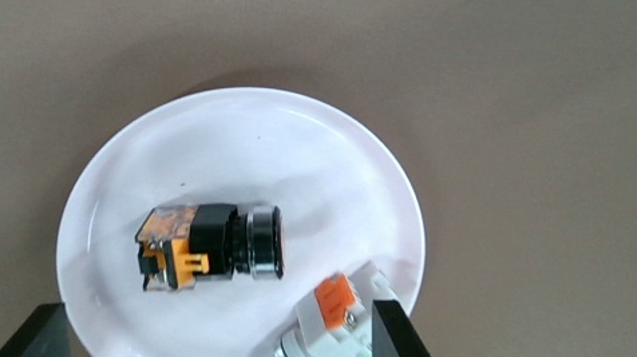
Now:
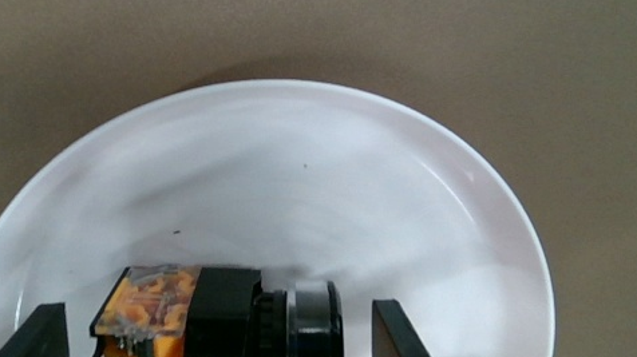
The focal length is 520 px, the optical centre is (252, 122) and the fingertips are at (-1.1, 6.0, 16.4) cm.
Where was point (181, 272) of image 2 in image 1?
[186, 208]
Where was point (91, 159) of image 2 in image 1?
[127, 143]
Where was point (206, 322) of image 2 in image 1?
[201, 231]
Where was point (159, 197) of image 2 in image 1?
[171, 163]
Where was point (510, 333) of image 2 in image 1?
[403, 237]
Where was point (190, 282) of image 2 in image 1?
[192, 213]
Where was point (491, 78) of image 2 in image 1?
[373, 75]
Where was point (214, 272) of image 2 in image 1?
[206, 207]
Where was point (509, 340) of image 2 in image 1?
[402, 242]
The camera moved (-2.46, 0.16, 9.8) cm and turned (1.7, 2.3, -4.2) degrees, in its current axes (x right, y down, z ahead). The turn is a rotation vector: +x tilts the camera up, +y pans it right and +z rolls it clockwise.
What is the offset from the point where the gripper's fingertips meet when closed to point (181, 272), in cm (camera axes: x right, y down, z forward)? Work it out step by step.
In image 1: (186, 208)
Lens distortion: small
Corrected for the turn = (186, 208) rotated by (-1.7, -2.3, 4.2) degrees = (158, 219)
Shift in y = 219 - 272 = -53 px
Pixels from centre = 219 - 122 = 97 px
Depth = (focal length * move down - pixels from centre * move ahead) / shift = (520 * 0.16 - 97 * 9.8) / (-53) = (83.2 - 950.6) / (-53) = -867.4 / (-53) = 16.4 cm
Right of the camera = (x - centre x) * depth / focal length = (181 - 252) * 16.4 / 520 = -2.2 cm
Down from the camera = (y - centre y) * depth / focal length = (272 - 122) * 16.4 / 520 = 4.7 cm
Offset = (right, down, depth) - fingertips = (-2.2, 4.7, 16.4) - (-1.1, 6.0, 16.4) = (-1.1, -1.3, 0.0) cm
If I closed now, would that point be between the fingertips? maybe
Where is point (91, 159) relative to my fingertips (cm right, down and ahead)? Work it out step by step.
In image 1: (127, 143)
Lens distortion: small
Corrected for the turn = (127, 143) rotated by (-1.7, -2.3, 4.2) degrees = (103, 149)
Shift in x = 103 - 91 = 12 px
Pixels from centre = 103 - 252 = -149 px
Depth = (focal length * move right - pixels from centre * move ahead) / shift = (520 * (-2.46) - (-149) * 9.8) / 12 = (-1279.2 - (-1460.2)) / 12 = 181 / 12 = 15.1 cm
Right of the camera = (x - centre x) * depth / focal length = (91 - 252) * 15.1 / 520 = -4.7 cm
Down from the camera = (y - centre y) * depth / focal length = (159 - 122) * 15.1 / 520 = 1.1 cm
Offset = (right, down, depth) - fingertips = (-4.7, 1.1, 15.1) - (-1.1, 6.0, 16.4) = (-3.6, -4.9, -1.3) cm
If I closed now, would that point be between the fingertips? no
